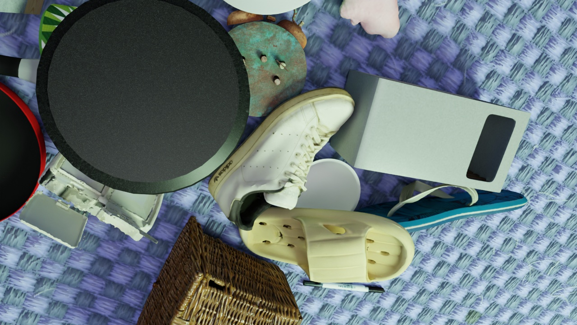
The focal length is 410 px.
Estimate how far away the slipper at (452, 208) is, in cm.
63.6
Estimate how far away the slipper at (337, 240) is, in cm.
57.3
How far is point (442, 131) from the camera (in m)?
0.532
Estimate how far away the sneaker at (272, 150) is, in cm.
55.0
